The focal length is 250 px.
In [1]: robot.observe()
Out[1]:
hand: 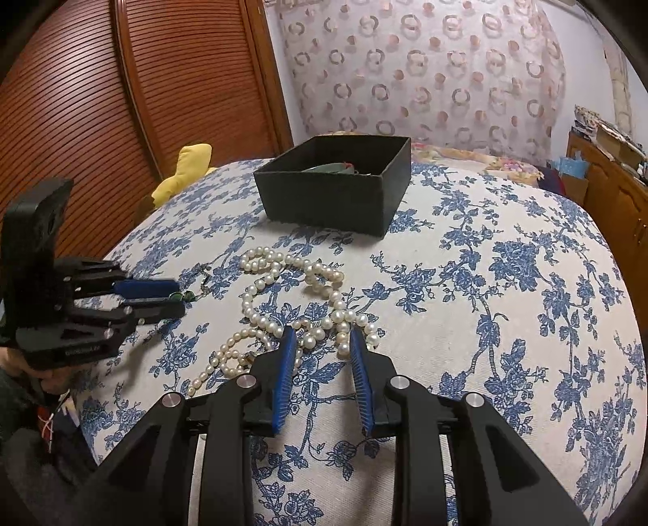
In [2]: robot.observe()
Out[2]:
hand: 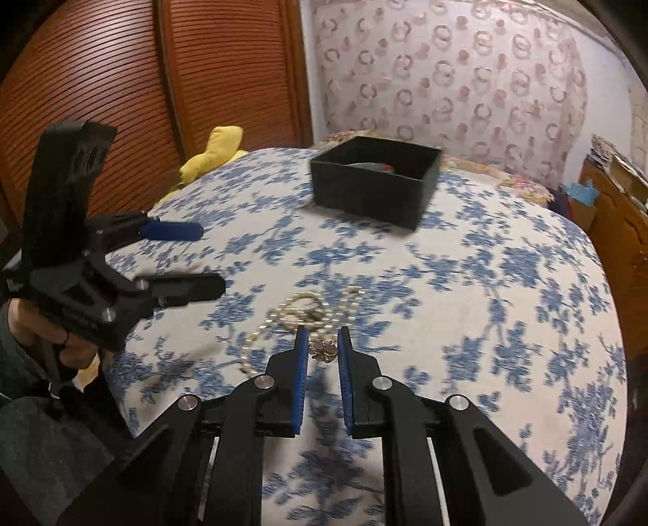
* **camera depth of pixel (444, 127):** 159.0 cm
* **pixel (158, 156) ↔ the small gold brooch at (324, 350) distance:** 97.0 cm
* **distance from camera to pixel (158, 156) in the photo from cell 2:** 70.6 cm
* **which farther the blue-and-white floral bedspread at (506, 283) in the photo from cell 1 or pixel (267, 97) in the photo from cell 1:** pixel (267, 97) in the photo from cell 1
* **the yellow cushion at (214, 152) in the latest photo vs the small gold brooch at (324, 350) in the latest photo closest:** the small gold brooch
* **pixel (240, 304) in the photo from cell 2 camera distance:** 19.3 cm
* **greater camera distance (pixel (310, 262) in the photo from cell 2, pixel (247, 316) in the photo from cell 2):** pixel (310, 262) in the photo from cell 2
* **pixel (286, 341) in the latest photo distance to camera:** 16.7 cm
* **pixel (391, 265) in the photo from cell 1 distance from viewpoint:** 18.4 cm
